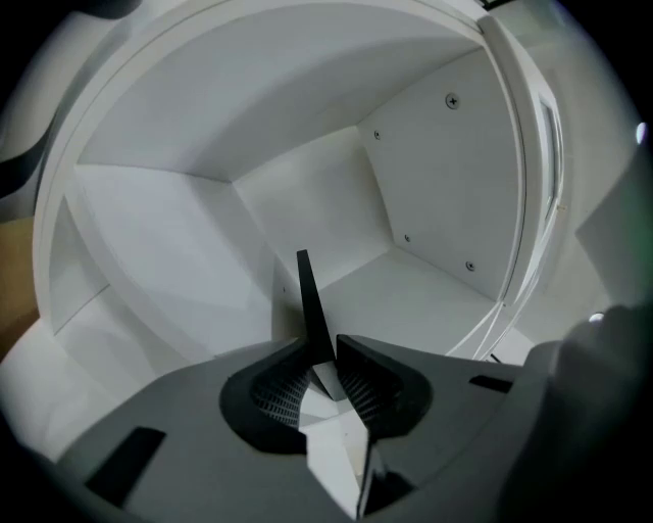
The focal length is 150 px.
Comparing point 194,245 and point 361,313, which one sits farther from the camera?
point 361,313

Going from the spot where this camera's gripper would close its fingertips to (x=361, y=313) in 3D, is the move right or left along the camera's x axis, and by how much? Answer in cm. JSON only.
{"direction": "right", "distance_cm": 4.6}

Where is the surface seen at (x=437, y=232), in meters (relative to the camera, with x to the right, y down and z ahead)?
(0.156, -0.041, 0.188)

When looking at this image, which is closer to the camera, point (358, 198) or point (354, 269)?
point (358, 198)

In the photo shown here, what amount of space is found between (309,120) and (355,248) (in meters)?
0.232

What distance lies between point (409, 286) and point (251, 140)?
0.877 feet

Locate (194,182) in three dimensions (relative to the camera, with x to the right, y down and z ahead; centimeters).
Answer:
(-11.2, -6.7, 9.8)

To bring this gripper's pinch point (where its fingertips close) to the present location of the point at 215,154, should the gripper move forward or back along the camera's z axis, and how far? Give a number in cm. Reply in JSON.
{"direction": "back", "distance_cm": 1.9}

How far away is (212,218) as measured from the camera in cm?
11.4

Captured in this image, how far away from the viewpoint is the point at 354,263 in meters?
0.318

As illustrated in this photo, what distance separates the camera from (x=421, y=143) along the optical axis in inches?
5.11

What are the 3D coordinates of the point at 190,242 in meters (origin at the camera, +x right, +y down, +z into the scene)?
(-0.084, -0.011, 0.076)

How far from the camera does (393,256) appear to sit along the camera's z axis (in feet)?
0.961

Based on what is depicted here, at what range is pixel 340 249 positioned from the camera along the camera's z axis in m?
0.301

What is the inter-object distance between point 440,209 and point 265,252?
247mm

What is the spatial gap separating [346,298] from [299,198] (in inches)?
7.51

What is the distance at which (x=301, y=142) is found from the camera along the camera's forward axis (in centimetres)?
18.9

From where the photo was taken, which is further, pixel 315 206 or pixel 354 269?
pixel 354 269

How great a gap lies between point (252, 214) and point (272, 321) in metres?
0.181

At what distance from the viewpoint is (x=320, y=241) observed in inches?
11.21

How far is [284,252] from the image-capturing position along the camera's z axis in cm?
27.4

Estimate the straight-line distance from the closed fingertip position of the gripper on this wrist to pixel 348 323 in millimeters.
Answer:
123

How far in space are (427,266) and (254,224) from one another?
0.960 ft

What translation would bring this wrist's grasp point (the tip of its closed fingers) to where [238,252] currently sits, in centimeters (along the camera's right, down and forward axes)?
(-9.3, -6.2, 2.6)

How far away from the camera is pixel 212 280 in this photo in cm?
8.4

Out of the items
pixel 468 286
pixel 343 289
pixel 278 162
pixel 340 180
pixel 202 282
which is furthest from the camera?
pixel 343 289

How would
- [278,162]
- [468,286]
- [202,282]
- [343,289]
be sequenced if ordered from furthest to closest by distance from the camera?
1. [343,289]
2. [278,162]
3. [468,286]
4. [202,282]
